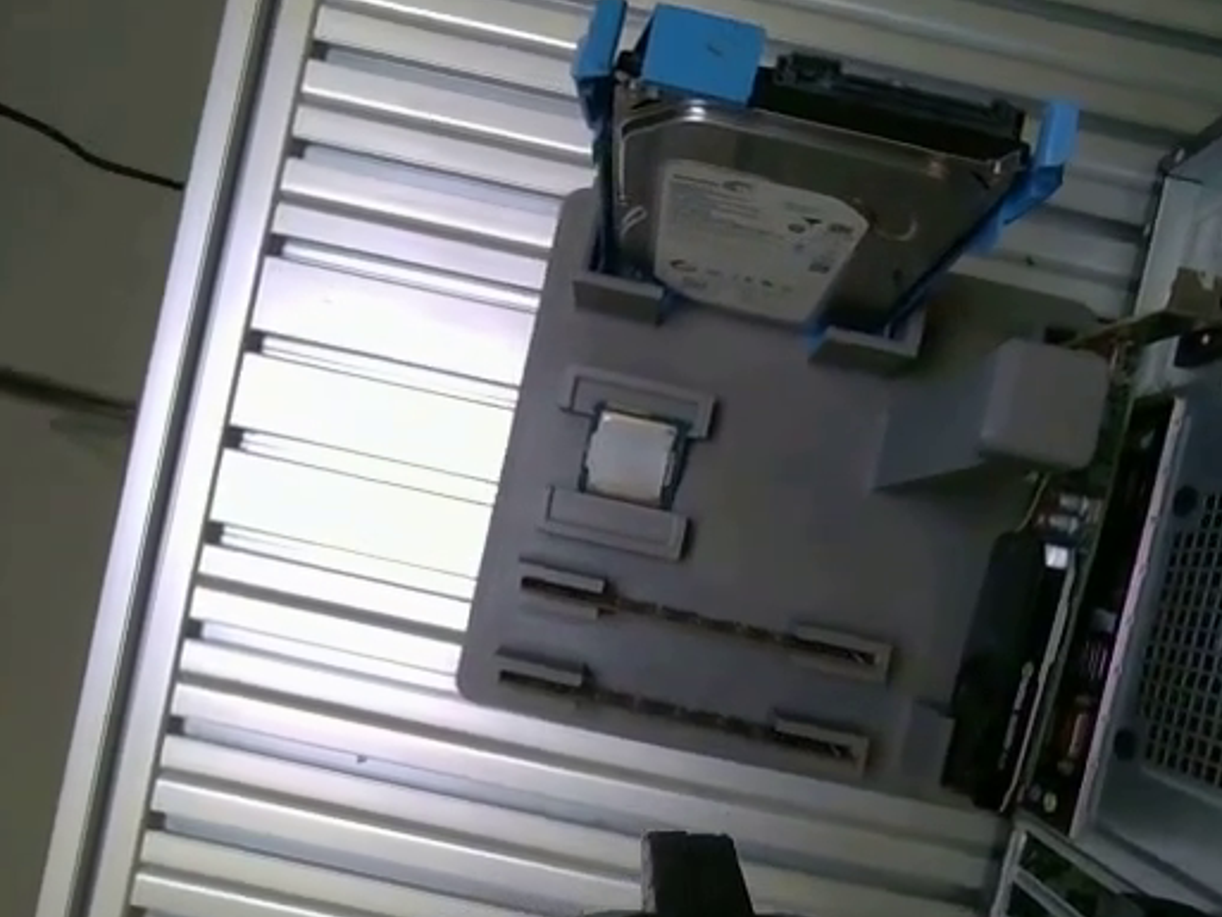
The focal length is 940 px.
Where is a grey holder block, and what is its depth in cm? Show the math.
Position in the image: (1020, 413)
Edge pixels: (983, 361), (995, 470)
Size in pixels = √((995 - 983)² + (470 - 361)²) = 110 px
True size ≈ 2.9 cm
Distance = focal length × true size / size in pixels = 940 × 2.9 / 110 = 24.8 cm
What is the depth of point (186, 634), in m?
0.380
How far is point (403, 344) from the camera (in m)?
0.375
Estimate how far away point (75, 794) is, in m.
0.376
